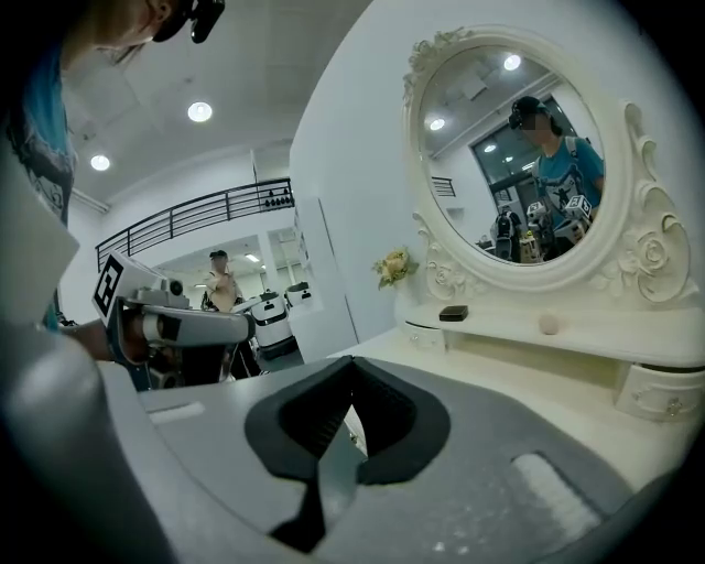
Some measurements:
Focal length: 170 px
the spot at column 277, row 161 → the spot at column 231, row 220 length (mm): 1923
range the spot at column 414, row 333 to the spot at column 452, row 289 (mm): 176
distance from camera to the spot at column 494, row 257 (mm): 346
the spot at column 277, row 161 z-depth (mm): 3518
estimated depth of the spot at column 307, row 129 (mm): 1403
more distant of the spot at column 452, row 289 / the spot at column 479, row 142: spot at column 452, row 289
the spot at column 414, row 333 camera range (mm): 456
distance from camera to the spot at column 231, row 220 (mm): 3036
